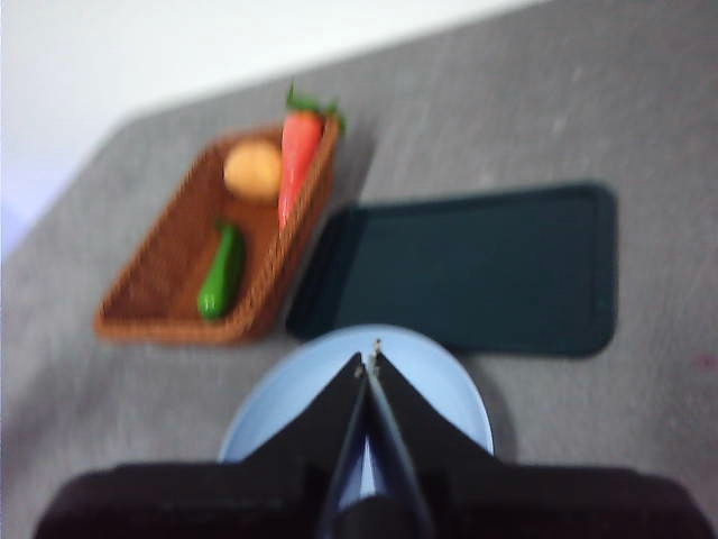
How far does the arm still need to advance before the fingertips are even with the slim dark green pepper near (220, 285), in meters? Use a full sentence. Depth-wise, along the approach, the slim dark green pepper near (220, 285) lies in front of the fingers by 0.330 meters.
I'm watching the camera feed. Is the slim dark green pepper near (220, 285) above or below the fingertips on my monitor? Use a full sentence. In the 2D image, the slim dark green pepper near (220, 285) is above the fingertips.
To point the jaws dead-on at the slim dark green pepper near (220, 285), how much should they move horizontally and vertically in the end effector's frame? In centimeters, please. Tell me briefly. The gripper should go 14.0 centimeters left and 11.9 centimeters down.
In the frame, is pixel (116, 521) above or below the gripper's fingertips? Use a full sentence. Pixel (116, 521) appears below the gripper's fingertips in the frame.
